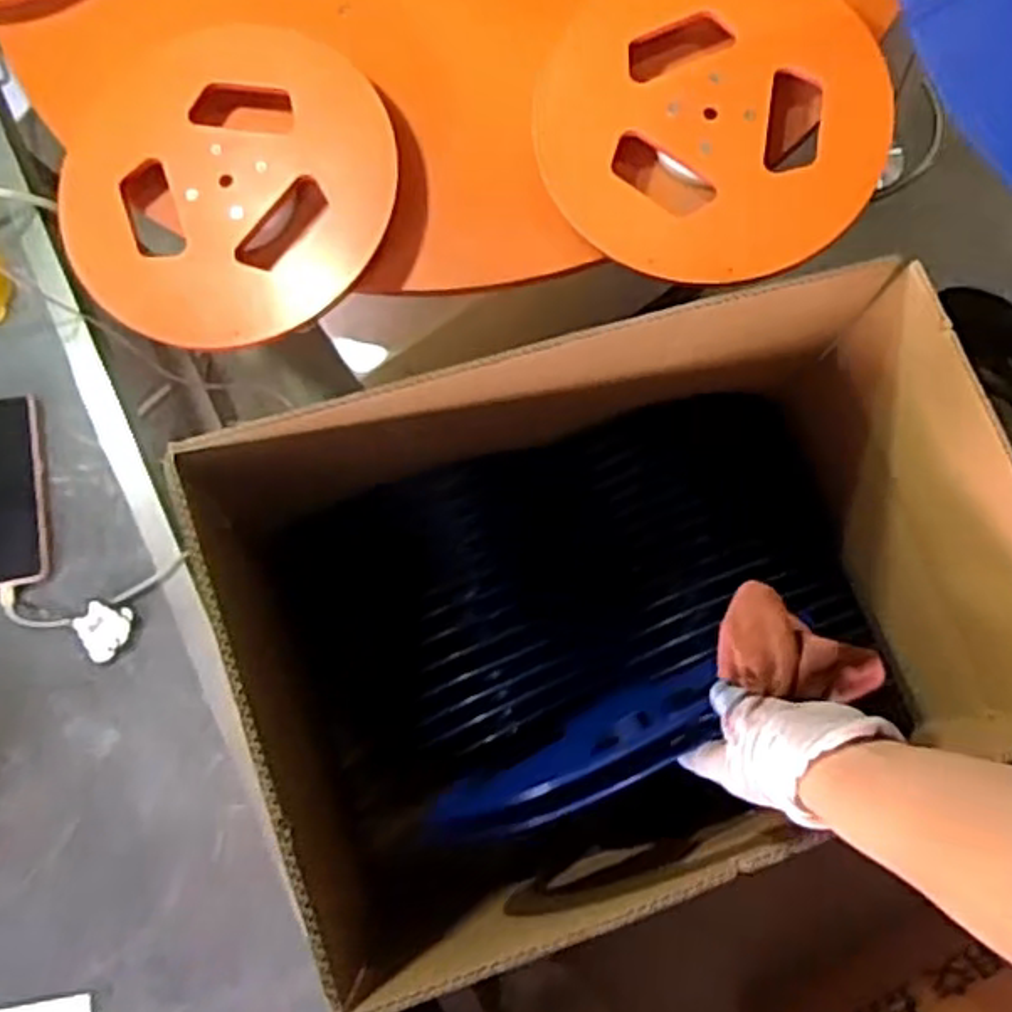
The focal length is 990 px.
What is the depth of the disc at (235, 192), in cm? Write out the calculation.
Edge pixels: (57, 188), (399, 188)
True size ≈ 27.6 cm
Apparent size = 399 - 57 = 342 px
Depth = focal length * true size / apparent size = 990 * 27.6 / 342 = 79.9 cm
